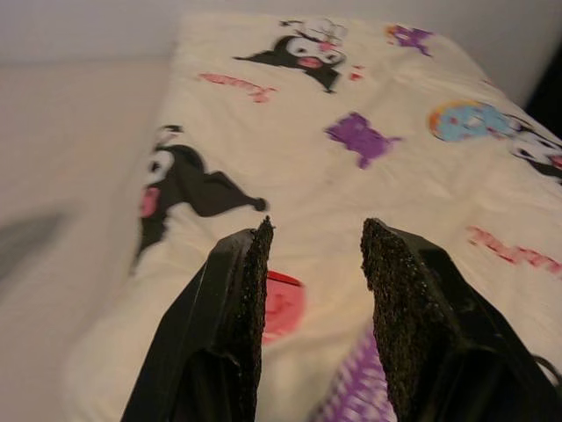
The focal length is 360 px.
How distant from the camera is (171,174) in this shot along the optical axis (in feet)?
1.49

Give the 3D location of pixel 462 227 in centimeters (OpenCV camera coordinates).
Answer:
(20.5, 2.1, 40.5)

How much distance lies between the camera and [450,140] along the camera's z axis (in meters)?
0.53

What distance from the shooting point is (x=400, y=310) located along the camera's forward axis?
0.08 meters

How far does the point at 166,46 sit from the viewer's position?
0.82 m

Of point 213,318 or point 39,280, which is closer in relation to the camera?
point 213,318

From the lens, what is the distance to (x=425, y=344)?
2.63 inches

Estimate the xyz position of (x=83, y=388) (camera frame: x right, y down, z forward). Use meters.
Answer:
(-0.144, 0.131, 0.261)

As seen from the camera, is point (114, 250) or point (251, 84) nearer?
point (114, 250)

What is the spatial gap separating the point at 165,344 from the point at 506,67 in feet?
3.80

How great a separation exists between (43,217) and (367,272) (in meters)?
0.49

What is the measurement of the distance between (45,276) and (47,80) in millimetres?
559

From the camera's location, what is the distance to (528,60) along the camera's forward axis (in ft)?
3.12

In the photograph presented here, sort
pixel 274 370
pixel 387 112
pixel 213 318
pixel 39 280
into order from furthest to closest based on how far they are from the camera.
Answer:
pixel 387 112
pixel 39 280
pixel 274 370
pixel 213 318

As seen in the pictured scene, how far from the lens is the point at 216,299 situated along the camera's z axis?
68mm

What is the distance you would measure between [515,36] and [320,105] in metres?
0.66

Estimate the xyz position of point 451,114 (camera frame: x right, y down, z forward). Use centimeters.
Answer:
(27.4, -15.1, 57.4)

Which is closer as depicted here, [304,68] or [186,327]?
[186,327]

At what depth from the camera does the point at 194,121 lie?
54.1cm

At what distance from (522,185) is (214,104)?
454mm

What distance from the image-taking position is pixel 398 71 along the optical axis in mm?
682

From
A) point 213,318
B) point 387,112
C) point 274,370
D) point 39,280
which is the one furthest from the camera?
point 387,112

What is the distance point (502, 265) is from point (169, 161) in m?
0.41
